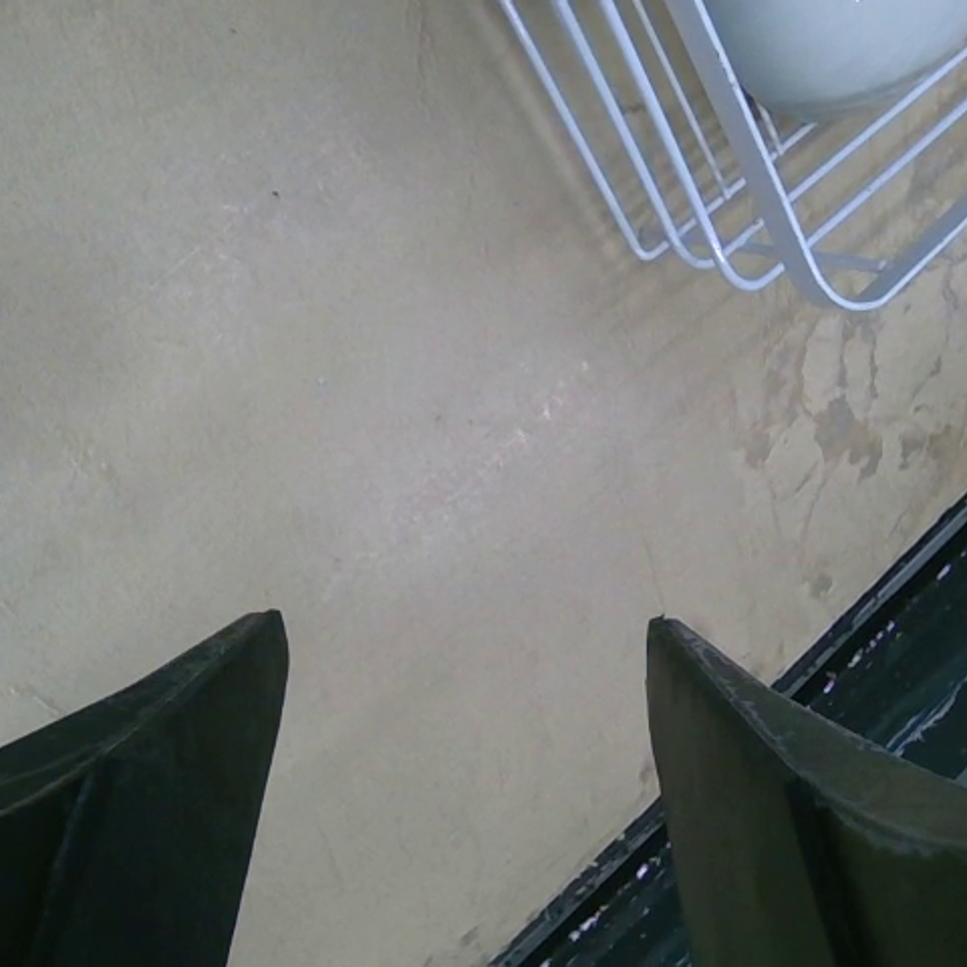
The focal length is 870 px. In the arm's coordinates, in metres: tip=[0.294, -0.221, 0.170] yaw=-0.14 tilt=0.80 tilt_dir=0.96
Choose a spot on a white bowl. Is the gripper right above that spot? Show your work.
White bowl: pixel (824, 55)
Where the gripper would land: (281, 495)
Error right in the image ≈ 0.166 m
Error up in the image ≈ 0.145 m
Image right, in the arm's axes = (cos(yaw), sin(yaw)) = (cos(-0.14), sin(-0.14)) = (0.990, -0.140)
Image up, in the arm's axes = (-sin(yaw), cos(yaw)) = (0.140, 0.990)
Move = error right × image right + error up × image up = 0.166 × (0.990, -0.140) + 0.145 × (0.140, 0.990) = (0.185, 0.120) m
Target = tip + move = (0.294, -0.221) + (0.185, 0.120) = (0.479, -0.101) m
Length of the move = √(0.185² + 0.120²) = 0.221 m
Lined up (within 0.02 m)? 0.221 ≥ 0.02, so no
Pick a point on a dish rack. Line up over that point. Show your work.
Dish rack: pixel (611, 55)
Where the gripper would land: (281, 495)
Error right in the image ≈ 0.121 m
Error up in the image ≈ 0.155 m
Image right, in the arm's axes = (cos(yaw), sin(yaw)) = (cos(-0.14), sin(-0.14)) = (0.990, -0.140)
Image up, in the arm's axes = (-sin(yaw), cos(yaw)) = (0.140, 0.990)
Move = error right × image right + error up × image up = 0.121 × (0.990, -0.140) + 0.155 × (0.140, 0.990) = (0.141, 0.137) m
Target = tip + move = (0.294, -0.221) + (0.141, 0.137) = (0.435, -0.084) m
Length of the move = √(0.141² + 0.137²) = 0.197 m
Lined up already (within 0.02 m)? 0.197 ≥ 0.02, so no
